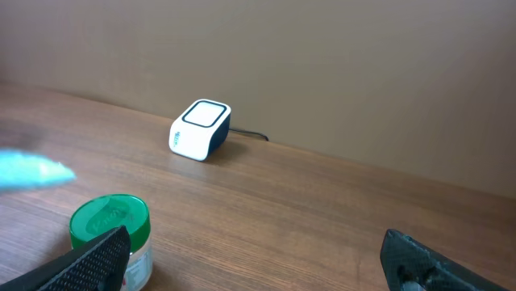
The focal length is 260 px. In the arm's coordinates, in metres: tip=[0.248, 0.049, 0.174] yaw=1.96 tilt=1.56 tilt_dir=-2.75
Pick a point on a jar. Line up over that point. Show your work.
Jar: at (114, 210)
Spot straight below the gripper: below the image
Gap right in the image ≈ -0.121 m
Gap up in the image ≈ 0.124 m
Image right, in the arm's axes = (cos(yaw), sin(yaw)) = (cos(1.96), sin(1.96)) = (-0.379, 0.925)
Image up, in the arm's axes = (-sin(yaw), cos(yaw)) = (-0.925, -0.379)
Move = gap right × image right + gap up × image up = -0.121 × (-0.379, 0.925) + 0.124 × (-0.925, -0.379) = (-0.069, -0.159) m
Goal = tip + move = (0.248, 0.049) + (-0.069, -0.159) = (0.179, -0.110) m
Distance to move = √((-0.069)² + (-0.159)²) = 0.173 m
Lined up to begin with (within 0.02 m)? 0.173 ≥ 0.02, so no
